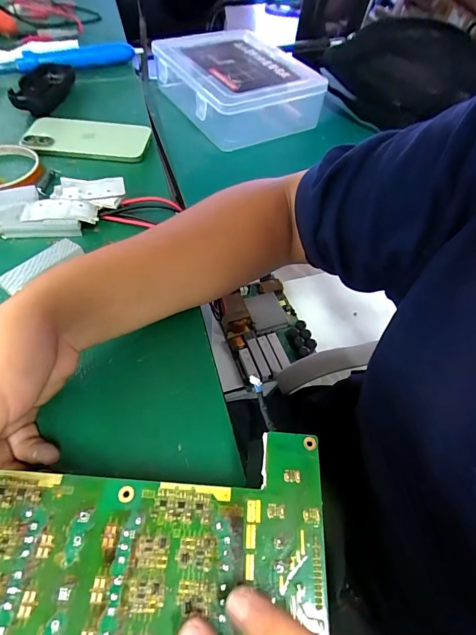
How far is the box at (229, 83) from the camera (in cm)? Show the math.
Edge pixels: (158, 88), (327, 88)
Real span across the line of sight ≈ 23.3 cm
Span in pixels = 327 - 158 = 169 px
Focal length ≈ 350 px
Distance = focal length * real span / span in pixels = 350 * 23.3 / 169 = 48.3 cm
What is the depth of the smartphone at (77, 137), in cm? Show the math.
Edge pixels: (24, 133), (148, 145)
Real span across the line of sight ≈ 15.0 cm
Span in pixels = sqrt((148 - 24)^2 + (145 - 133)^2) = 125 px
Distance = focal length * real span / span in pixels = 350 * 15.0 / 125 = 42.0 cm
